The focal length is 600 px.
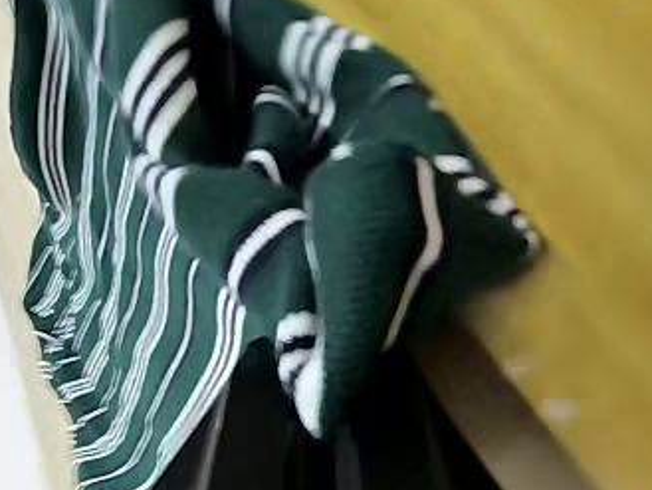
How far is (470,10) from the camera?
9.1 centimetres

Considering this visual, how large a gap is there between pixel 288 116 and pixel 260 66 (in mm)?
12

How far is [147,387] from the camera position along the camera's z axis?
0.19 meters

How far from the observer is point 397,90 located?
0.09m

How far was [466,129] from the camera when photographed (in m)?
0.09

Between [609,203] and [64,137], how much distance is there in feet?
0.64

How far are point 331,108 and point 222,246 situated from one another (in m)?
0.03

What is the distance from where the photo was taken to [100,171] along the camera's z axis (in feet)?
0.64

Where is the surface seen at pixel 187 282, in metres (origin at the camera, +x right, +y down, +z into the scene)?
(-0.035, 0.009, 0.148)

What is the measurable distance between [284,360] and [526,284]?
34 millimetres

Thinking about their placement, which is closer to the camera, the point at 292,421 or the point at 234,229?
the point at 292,421

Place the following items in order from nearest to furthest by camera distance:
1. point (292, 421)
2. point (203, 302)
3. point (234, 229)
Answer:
point (292, 421) < point (234, 229) < point (203, 302)

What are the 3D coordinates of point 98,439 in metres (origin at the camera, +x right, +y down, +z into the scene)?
(-0.093, 0.080, 0.238)

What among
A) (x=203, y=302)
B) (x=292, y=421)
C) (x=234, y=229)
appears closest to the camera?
(x=292, y=421)

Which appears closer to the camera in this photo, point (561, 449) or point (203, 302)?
point (561, 449)

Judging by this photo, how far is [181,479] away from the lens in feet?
0.20

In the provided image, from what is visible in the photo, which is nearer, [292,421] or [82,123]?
[292,421]

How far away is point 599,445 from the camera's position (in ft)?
0.27

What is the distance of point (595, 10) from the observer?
0.256 ft

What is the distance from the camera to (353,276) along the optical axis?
0.07 m

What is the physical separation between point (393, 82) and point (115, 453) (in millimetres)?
185

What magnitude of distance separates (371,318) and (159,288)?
11.0 centimetres

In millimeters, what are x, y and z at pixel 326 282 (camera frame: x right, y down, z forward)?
(0, 5, 73)
